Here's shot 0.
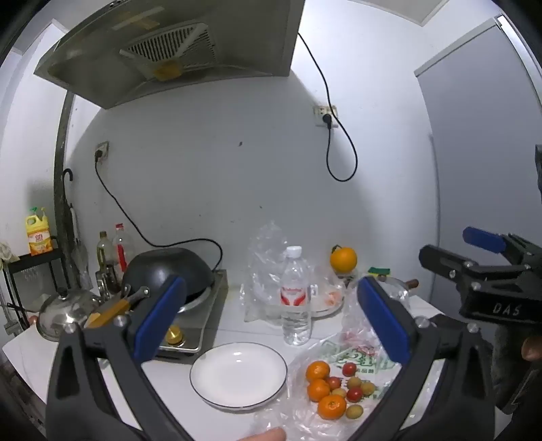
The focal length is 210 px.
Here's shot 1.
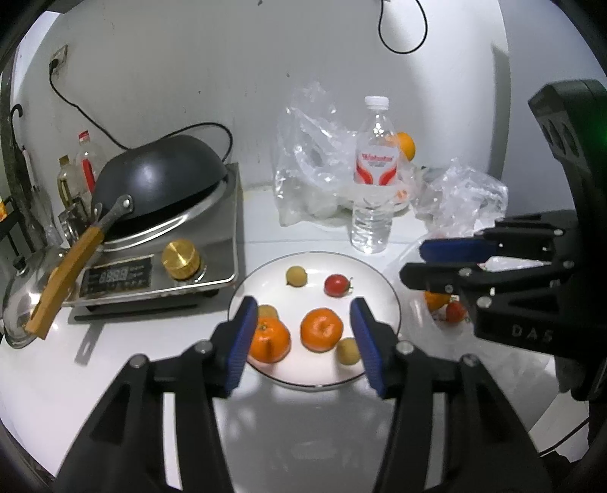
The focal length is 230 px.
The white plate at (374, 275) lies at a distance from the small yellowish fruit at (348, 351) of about 11 centimeters.
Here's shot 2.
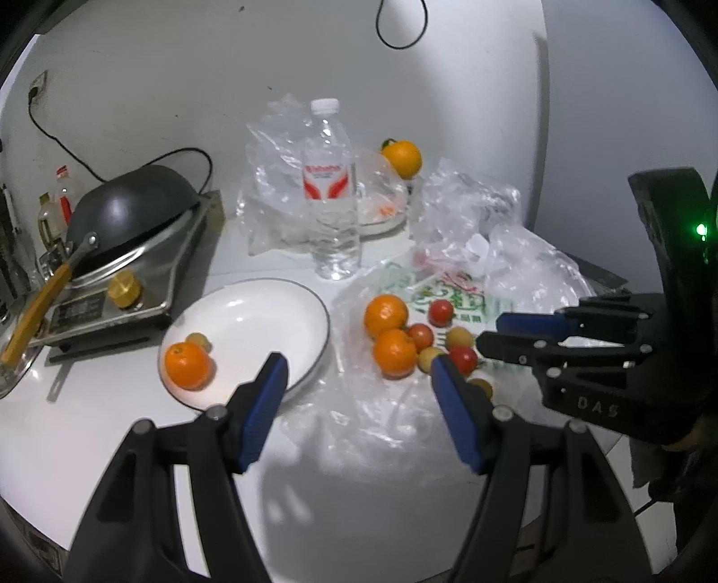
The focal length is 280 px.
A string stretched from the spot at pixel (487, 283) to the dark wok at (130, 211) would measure 51 centimeters.
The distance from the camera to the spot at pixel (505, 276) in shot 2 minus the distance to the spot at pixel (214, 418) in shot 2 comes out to 24 centimeters.
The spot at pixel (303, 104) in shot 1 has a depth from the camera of 37 centimeters.
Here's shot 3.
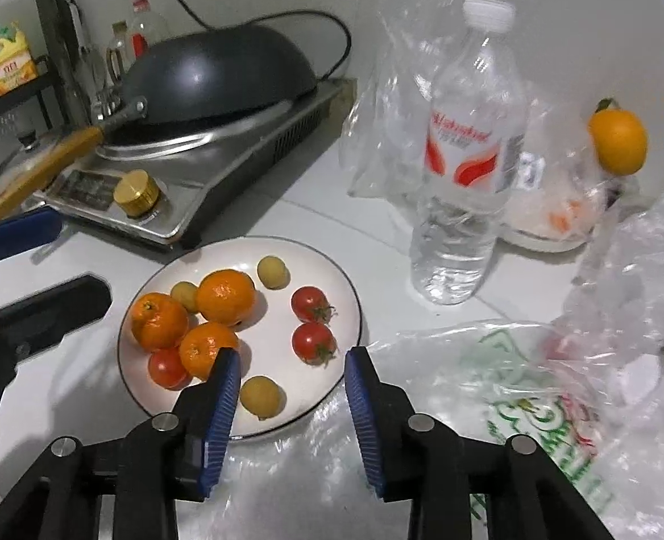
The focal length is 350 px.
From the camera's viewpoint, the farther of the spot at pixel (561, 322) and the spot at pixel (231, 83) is the spot at pixel (231, 83).
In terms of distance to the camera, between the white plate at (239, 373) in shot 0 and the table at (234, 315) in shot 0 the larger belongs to the table.
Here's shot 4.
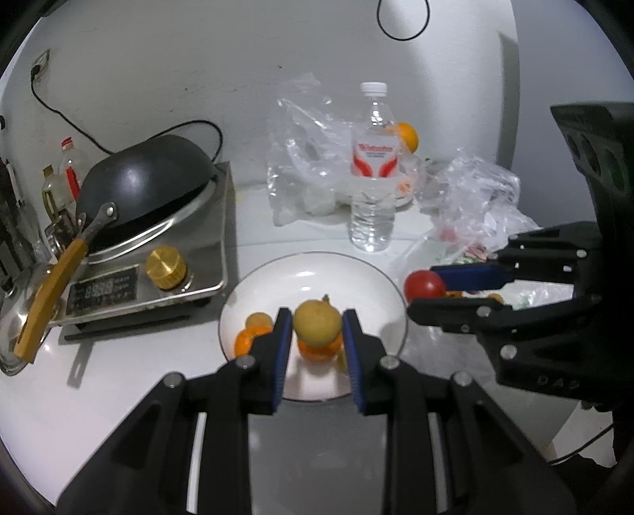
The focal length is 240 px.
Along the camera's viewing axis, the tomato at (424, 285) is 13 centimeters out.
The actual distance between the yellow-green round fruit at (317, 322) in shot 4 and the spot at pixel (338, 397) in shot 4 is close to 8 centimeters.
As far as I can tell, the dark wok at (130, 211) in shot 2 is 30 centimeters from the camera.
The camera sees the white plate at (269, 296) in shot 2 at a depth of 30 centimeters.
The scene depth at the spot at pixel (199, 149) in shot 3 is 33 centimeters.
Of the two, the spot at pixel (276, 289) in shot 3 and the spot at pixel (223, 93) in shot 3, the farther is the spot at pixel (223, 93) in shot 3.
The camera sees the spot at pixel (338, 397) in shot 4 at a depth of 15 centimeters.
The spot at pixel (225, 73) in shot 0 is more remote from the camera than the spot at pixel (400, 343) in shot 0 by 61 centimeters.
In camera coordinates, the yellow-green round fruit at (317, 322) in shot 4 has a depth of 11 centimeters.
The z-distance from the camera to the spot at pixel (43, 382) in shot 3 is 22 centimeters.
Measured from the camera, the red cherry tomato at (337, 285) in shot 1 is 26 centimeters away.
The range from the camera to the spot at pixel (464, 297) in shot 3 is 28 centimeters.
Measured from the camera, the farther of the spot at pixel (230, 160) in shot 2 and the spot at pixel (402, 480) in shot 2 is the spot at pixel (230, 160) in shot 2.
